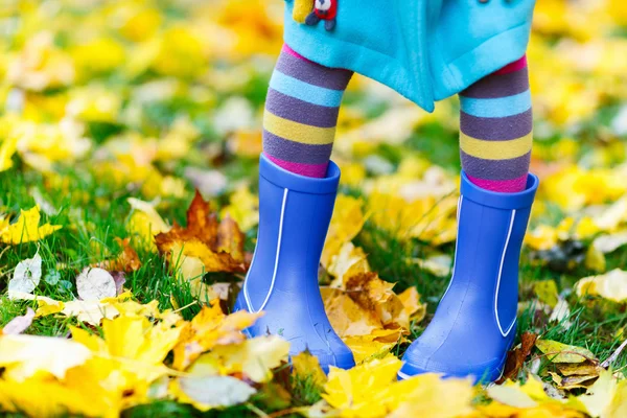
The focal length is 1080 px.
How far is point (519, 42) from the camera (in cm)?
106.8
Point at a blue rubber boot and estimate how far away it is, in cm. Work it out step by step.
Pixel: (294, 263)
Endpoints: (287, 171), (298, 351)
Span in the image = sqrt((298 - 287)^2 + (351 - 171)^2) = 180 px
Physical span: about 19.0 cm
Distance = focal length * physical span / span in the image = 1080 * 19.0 / 180 = 114.0 cm
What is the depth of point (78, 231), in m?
1.28
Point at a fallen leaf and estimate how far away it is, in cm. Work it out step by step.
Pixel: (245, 358)
Endpoints: (189, 368), (288, 351)
Span in the image = sqrt((288 - 189)^2 + (368 - 351)^2) = 100 px
Physical span: about 9.6 cm
Distance = focal length * physical span / span in the image = 1080 * 9.6 / 100 = 103.7 cm
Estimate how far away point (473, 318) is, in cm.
114.3
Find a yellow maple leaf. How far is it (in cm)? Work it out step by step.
Pixel: (133, 344)
Endpoints: (72, 333), (169, 350)
Span in the image = sqrt((169 - 72)^2 + (350 - 333)^2) = 98 px
Physical span: about 9.4 cm
Distance = focal length * physical span / span in the image = 1080 * 9.4 / 98 = 103.6 cm
